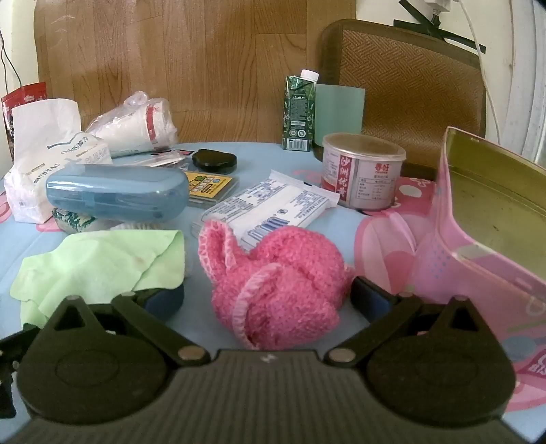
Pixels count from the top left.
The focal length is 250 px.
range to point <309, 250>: 11 centimetres
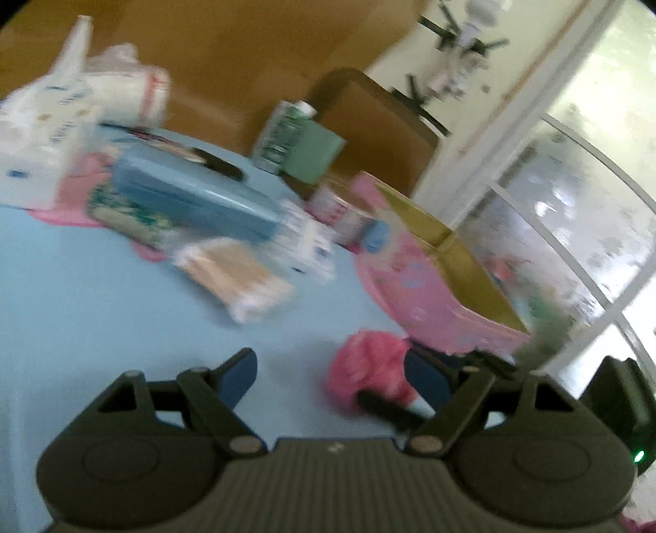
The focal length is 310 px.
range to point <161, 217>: 19 centimetres
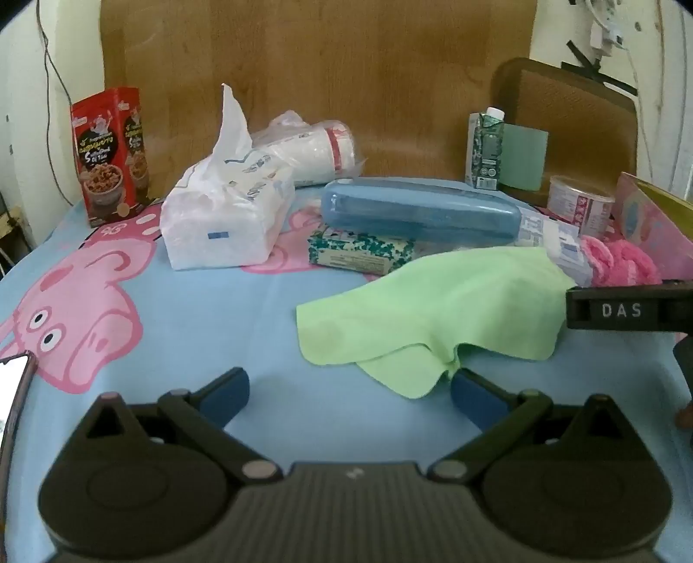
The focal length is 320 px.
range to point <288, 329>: 18 centimetres
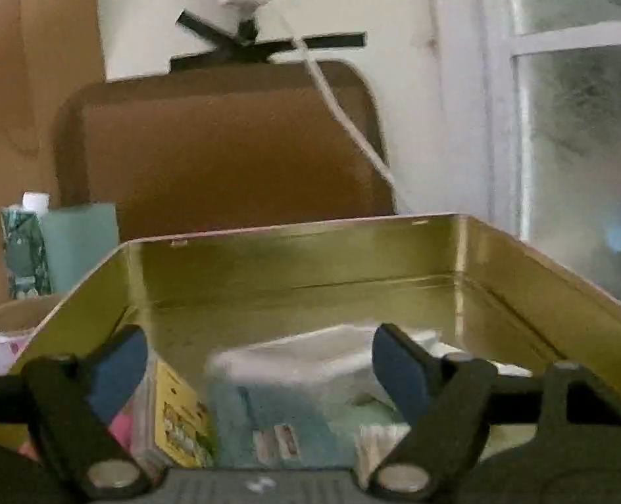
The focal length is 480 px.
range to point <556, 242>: 53 centimetres
